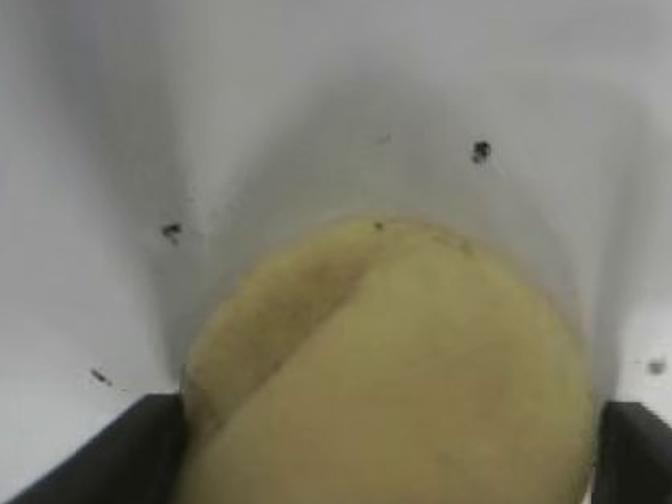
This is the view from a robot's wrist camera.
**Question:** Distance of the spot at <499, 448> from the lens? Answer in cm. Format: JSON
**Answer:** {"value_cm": 10.1}

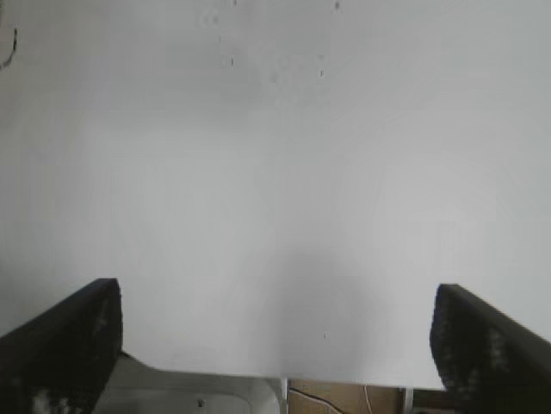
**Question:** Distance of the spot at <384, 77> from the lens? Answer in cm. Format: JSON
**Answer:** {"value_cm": 31.8}

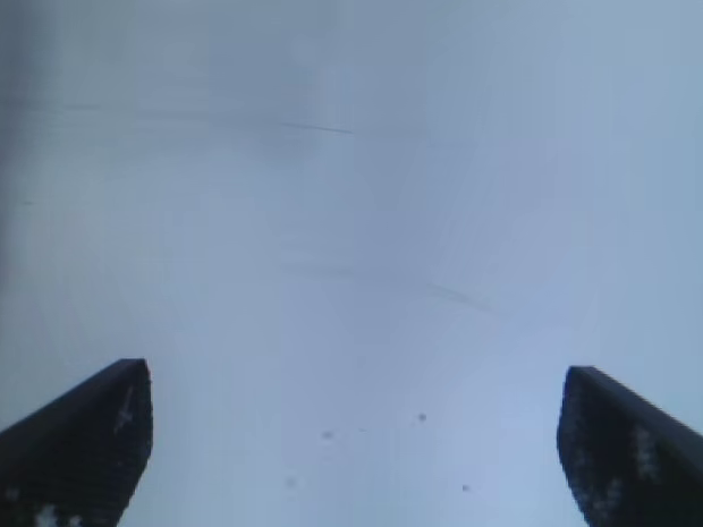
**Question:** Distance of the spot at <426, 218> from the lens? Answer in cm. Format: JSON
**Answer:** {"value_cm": 28.1}

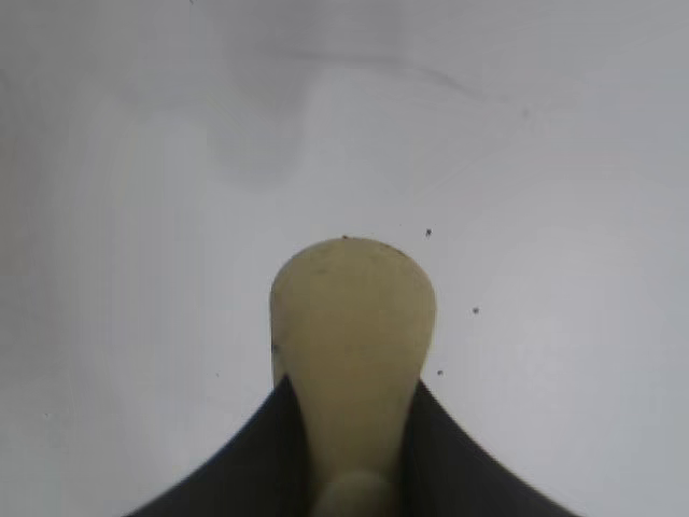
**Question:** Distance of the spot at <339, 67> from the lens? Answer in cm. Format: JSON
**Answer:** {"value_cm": 23.2}

